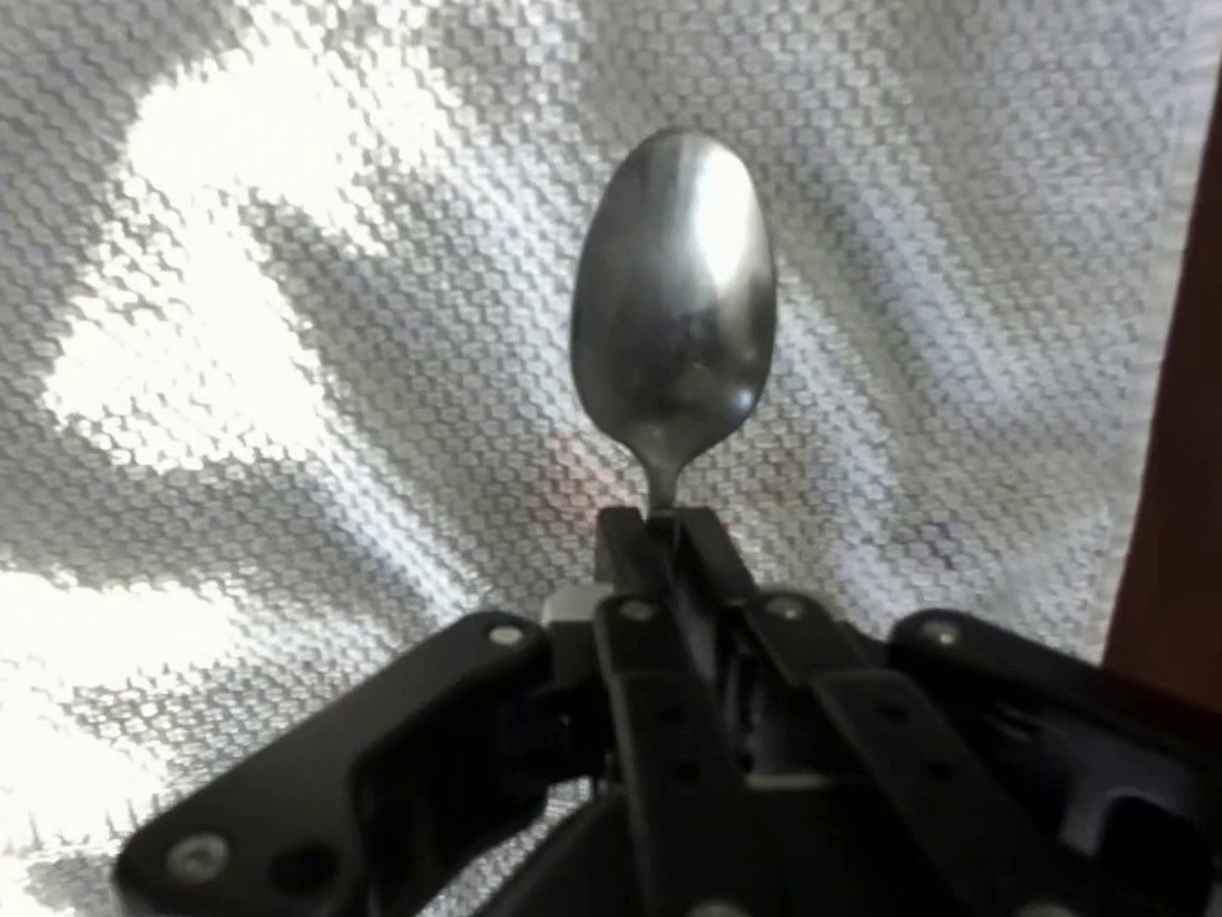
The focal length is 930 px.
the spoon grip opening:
3 centimetres
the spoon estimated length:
6 centimetres
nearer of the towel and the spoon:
the spoon
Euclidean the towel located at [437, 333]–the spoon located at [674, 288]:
6 centimetres
